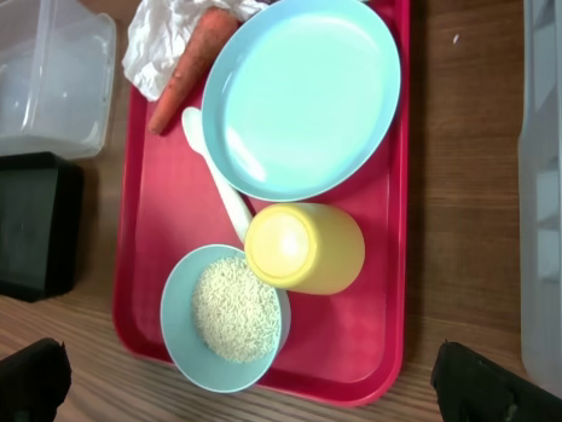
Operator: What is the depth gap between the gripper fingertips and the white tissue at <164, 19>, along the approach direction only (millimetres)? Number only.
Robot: 394
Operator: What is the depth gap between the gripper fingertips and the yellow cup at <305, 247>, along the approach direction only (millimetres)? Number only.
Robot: 147
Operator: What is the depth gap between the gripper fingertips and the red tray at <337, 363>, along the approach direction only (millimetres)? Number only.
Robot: 167
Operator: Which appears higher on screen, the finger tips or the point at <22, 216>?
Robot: the point at <22, 216>
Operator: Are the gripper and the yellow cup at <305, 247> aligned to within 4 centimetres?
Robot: no
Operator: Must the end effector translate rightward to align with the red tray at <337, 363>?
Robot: yes
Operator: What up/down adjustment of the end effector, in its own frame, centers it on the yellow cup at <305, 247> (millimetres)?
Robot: 49 down
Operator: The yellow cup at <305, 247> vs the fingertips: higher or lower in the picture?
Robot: higher
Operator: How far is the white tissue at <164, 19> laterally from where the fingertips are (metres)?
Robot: 0.092 left
